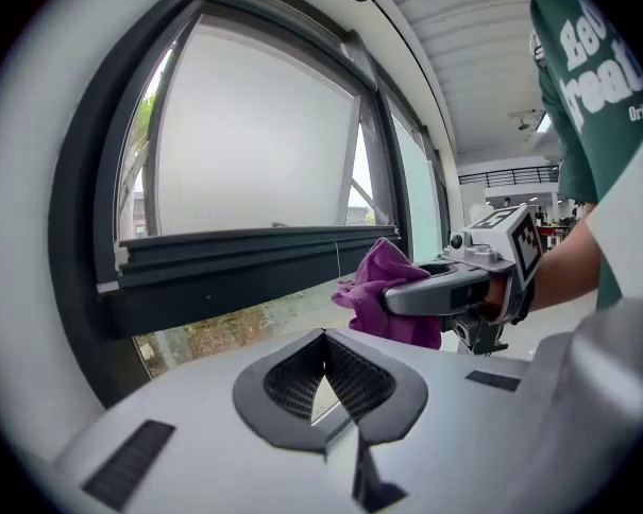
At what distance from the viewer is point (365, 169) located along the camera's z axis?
0.663 m

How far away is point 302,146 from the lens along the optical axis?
49.8 cm

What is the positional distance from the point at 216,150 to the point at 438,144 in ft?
10.345

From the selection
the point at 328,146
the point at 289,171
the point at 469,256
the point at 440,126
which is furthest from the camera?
the point at 440,126

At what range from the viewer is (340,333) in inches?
3.83

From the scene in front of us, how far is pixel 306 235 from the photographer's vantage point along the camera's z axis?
12.26 inches

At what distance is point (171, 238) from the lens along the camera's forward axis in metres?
0.163

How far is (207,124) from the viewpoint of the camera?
29.5cm

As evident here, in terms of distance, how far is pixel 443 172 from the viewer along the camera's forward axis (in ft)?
6.992

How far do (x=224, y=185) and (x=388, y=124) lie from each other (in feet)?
2.372

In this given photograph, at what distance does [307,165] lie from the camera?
530 millimetres

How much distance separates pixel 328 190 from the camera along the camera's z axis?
61.7cm

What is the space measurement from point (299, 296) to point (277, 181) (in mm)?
362

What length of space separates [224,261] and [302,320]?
29.6 cm

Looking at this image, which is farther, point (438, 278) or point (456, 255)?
point (456, 255)

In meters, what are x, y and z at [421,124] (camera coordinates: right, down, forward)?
(1.320, -1.733, 1.526)

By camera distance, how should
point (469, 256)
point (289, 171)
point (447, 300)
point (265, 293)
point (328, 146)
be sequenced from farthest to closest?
point (328, 146)
point (289, 171)
point (265, 293)
point (469, 256)
point (447, 300)

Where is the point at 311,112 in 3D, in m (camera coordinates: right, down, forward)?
(-0.037, -0.559, 0.487)

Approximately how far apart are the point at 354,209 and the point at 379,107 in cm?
52.5

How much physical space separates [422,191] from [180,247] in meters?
1.723

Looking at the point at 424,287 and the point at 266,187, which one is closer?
the point at 424,287

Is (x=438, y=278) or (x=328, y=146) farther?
(x=328, y=146)

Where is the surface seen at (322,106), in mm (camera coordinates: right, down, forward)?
(4, -620, 510)
